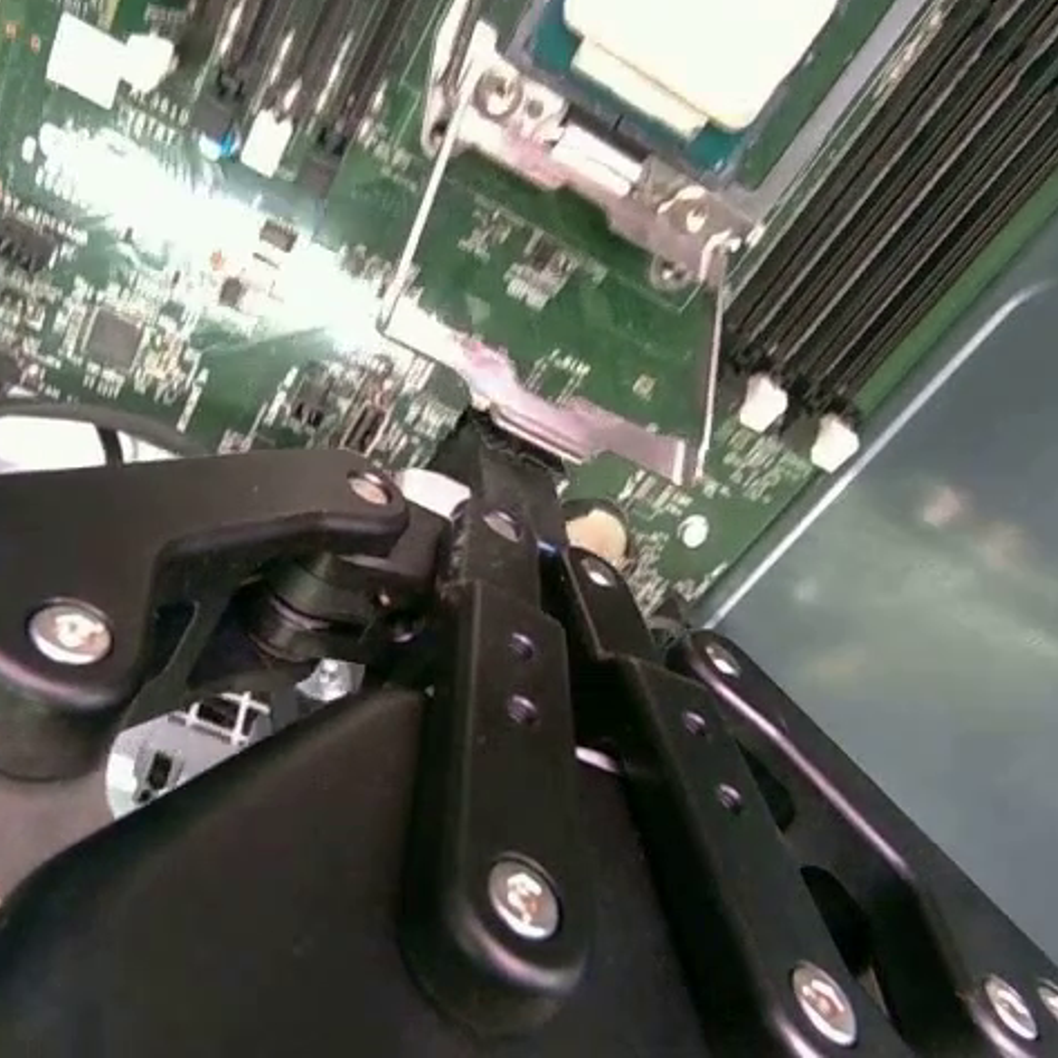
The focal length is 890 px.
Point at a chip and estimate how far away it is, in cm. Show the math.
Pixel: (115, 341)
Edge pixels: (87, 327), (137, 352)
Apparent span = √((137 − 87)² + (352 − 327)²) = 56 px
True span ≈ 1.2 cm
Distance = focal length × true span / apparent span = 890 × 1.2 / 56 = 19.1 cm
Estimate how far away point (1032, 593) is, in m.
0.184
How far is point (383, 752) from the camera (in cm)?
7.8
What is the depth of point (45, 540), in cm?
7.6
